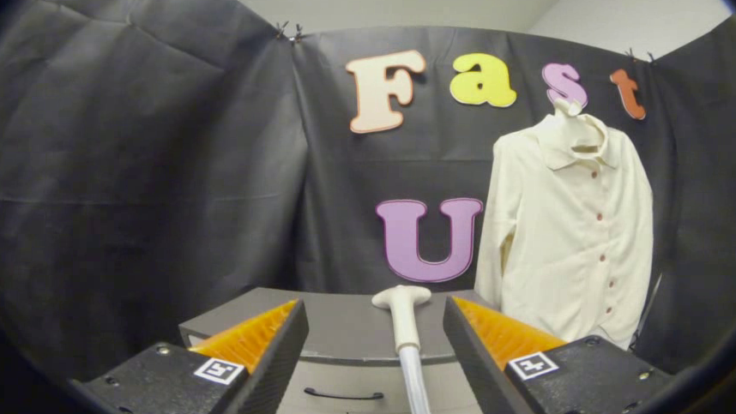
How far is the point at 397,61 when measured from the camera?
828 millimetres

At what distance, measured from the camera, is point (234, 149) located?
2.098 ft

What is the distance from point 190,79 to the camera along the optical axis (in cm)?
48.6

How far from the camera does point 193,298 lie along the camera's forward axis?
50.4 cm

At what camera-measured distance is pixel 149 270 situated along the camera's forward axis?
423 millimetres

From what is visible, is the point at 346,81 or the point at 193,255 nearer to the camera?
the point at 193,255

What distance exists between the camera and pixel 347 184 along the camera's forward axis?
0.857m

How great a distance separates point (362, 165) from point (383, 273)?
1.280ft

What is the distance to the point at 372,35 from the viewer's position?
870 mm

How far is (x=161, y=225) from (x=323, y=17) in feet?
8.182

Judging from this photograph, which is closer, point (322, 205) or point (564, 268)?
point (564, 268)

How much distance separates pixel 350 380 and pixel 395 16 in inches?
111.27

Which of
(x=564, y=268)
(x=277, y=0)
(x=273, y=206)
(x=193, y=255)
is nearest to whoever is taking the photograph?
(x=564, y=268)

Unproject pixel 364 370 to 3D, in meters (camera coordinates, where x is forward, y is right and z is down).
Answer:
(0.299, -0.007, 0.239)

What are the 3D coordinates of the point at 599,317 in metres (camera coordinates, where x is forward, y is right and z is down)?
(0.384, 0.465, 0.280)

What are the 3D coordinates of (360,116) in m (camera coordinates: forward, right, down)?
(0.846, -0.025, -0.329)

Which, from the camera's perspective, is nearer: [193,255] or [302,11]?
[193,255]

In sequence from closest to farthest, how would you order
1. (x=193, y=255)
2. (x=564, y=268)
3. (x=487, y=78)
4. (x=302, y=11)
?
(x=564, y=268), (x=193, y=255), (x=487, y=78), (x=302, y=11)

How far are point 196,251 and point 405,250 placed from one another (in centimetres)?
58.1

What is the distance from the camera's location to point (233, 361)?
0.089m

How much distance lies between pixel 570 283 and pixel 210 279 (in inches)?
29.28

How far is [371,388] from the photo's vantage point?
289 mm

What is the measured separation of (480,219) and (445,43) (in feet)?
2.409
